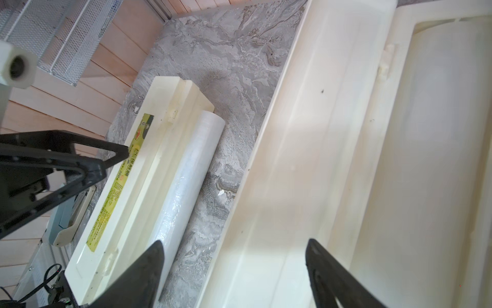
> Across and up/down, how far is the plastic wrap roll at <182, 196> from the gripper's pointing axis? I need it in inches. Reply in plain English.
In the tool frame, pointing the fingers straight at the plastic wrap roll at <182, 196> calls for a shift of 3.4 in to the left and 3.5 in down.
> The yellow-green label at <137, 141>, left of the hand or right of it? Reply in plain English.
I'm going with left.
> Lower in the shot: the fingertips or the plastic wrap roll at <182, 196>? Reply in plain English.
The fingertips are lower in the shot.
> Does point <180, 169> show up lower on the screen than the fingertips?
No.
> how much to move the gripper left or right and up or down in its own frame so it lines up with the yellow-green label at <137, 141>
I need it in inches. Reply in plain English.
It's 6.6 in to the left and 1.0 in down in the gripper's frame.
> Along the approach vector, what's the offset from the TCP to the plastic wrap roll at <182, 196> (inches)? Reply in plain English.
5.8 in or so.
